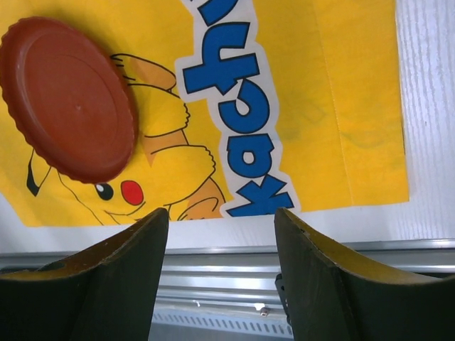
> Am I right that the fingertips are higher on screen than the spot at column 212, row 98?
No
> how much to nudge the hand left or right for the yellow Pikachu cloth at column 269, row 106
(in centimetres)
Right by 3.9 centimetres
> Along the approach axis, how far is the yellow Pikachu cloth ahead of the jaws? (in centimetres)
11.3 centimetres
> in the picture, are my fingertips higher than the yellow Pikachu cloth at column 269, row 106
No
